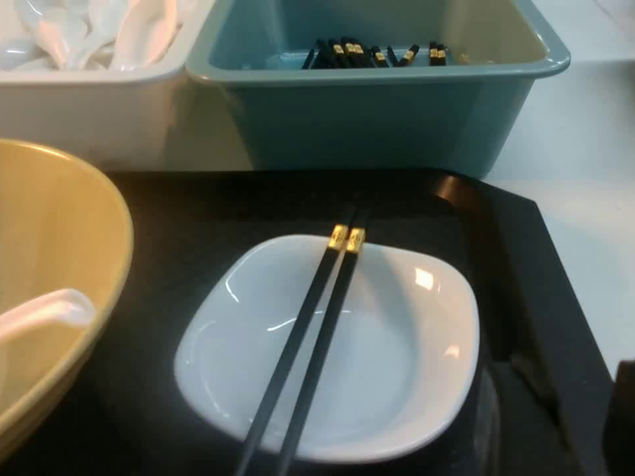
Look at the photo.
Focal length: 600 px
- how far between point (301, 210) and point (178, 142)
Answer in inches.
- Approximately 4 inches
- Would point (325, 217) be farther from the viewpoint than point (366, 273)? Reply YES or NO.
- YES
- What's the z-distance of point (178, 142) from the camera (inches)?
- Approximately 17 inches
